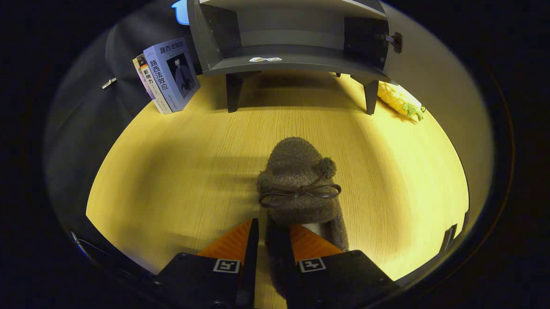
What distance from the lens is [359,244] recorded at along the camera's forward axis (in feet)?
0.49

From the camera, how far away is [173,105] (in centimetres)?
32.7

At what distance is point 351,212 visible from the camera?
0.588 feet

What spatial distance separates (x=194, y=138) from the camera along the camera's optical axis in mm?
276

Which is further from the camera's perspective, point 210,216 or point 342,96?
point 342,96

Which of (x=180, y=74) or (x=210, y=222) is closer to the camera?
(x=210, y=222)

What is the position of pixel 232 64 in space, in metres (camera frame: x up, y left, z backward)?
(0.177, 0.071, -0.214)

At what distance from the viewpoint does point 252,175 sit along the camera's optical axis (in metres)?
0.22

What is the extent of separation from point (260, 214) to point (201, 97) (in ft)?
1.25

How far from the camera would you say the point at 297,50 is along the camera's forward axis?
286 millimetres

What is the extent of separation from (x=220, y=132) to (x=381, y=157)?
0.30 metres

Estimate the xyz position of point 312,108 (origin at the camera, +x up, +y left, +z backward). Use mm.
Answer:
(113, -80, -310)

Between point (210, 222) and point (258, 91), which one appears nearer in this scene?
point (210, 222)

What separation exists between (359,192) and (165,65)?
0.49 metres

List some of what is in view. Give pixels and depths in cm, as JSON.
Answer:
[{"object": "light wooden tabletop", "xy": [176, 170], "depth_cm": 23.4}]

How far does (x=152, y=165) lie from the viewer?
24.1cm

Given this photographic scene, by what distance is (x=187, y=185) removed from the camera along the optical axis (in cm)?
21.6

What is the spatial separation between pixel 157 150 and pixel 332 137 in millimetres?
360
